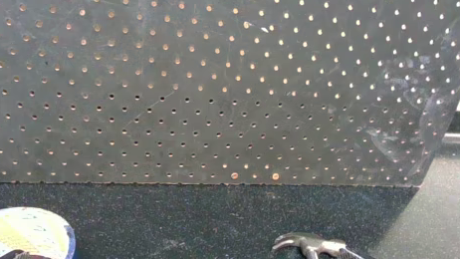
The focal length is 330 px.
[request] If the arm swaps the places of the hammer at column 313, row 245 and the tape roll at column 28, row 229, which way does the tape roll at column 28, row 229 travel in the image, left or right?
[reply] right
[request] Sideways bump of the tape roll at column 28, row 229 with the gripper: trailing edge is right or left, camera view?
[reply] right
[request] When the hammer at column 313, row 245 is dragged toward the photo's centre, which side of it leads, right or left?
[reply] left
